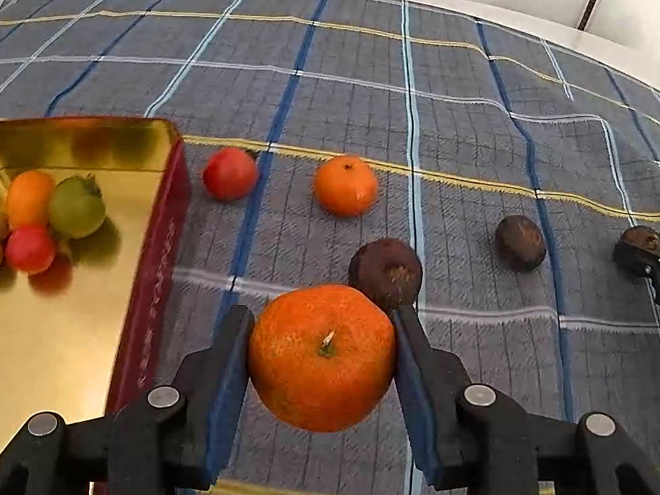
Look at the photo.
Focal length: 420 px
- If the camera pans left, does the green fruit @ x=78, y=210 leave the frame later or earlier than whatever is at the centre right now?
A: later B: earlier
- A
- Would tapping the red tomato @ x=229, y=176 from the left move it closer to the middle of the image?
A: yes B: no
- A
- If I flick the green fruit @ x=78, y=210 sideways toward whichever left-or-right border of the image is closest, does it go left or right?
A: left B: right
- A
